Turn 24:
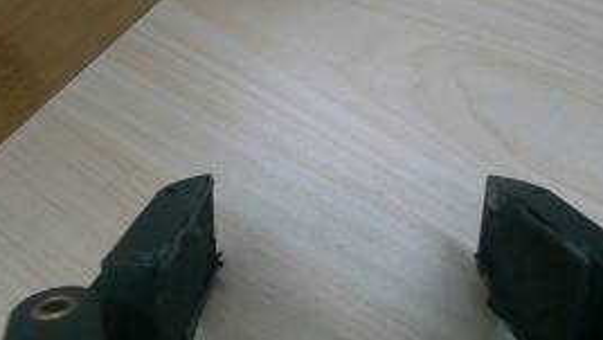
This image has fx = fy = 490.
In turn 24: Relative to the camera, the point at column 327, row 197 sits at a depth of 11.6 centimetres.
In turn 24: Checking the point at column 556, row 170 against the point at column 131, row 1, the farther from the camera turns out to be the point at column 131, row 1.
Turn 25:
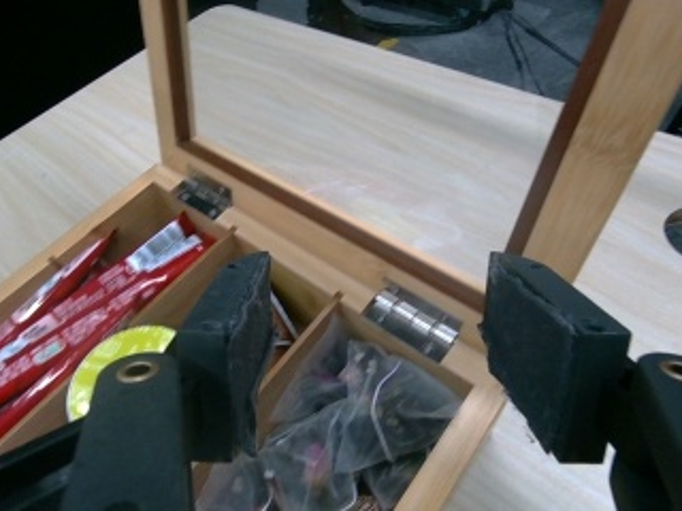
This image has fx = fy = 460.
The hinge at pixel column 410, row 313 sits 19.6 centimetres from the camera.
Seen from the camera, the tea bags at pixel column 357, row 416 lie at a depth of 18.1 centimetres.
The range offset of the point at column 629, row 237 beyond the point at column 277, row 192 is 6.7 centimetres.
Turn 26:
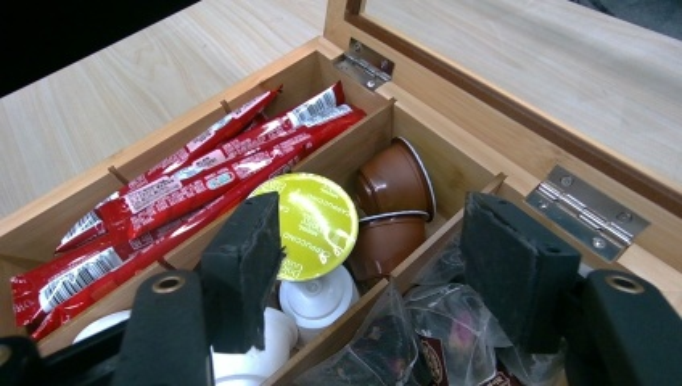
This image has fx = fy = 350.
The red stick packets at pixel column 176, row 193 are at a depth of 16.4 centimetres.
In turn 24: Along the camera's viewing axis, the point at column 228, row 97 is 13.2 centimetres out.
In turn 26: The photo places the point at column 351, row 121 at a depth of 20.4 centimetres.
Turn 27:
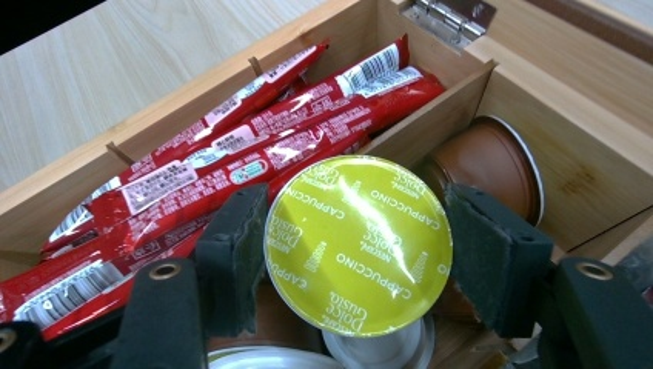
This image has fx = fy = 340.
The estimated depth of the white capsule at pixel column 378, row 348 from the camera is 11.4 centimetres.
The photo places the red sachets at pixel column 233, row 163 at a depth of 12.0 centimetres.
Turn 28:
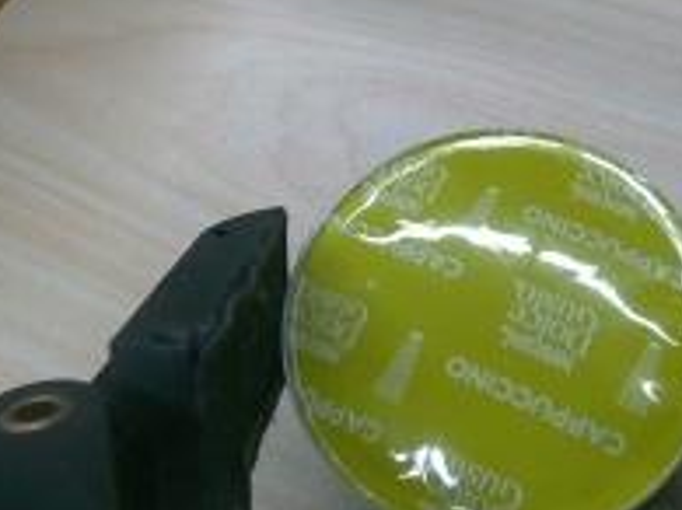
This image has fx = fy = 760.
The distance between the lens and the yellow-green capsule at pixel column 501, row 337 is 7.7 centimetres.
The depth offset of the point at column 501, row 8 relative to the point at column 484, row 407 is 7.8 centimetres.
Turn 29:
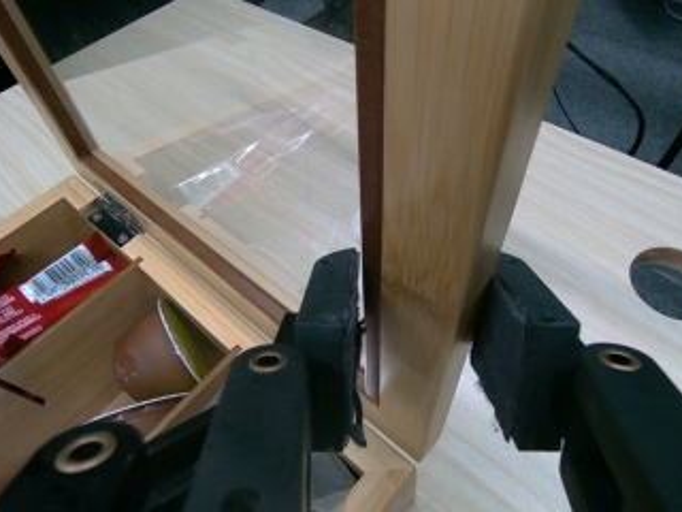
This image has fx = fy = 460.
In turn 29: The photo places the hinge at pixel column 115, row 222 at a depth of 23.4 centimetres.
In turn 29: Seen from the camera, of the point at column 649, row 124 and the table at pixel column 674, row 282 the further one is the point at column 649, row 124.
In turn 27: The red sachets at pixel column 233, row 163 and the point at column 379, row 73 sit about 7.8 centimetres from each other.
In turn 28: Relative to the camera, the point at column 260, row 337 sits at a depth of 8.4 centimetres.
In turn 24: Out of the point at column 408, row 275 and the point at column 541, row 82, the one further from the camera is the point at column 541, row 82.
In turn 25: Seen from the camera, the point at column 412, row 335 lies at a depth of 19.2 centimetres.
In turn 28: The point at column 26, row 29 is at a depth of 17.7 centimetres.
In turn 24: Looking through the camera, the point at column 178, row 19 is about 14.7 centimetres away.
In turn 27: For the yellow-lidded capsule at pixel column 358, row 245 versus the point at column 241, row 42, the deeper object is the point at column 241, row 42.
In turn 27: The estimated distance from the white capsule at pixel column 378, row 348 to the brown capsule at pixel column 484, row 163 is 7.8 centimetres.
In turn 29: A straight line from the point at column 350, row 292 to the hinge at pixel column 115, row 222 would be 18.7 centimetres long.
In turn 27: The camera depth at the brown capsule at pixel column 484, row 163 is 12.8 centimetres.
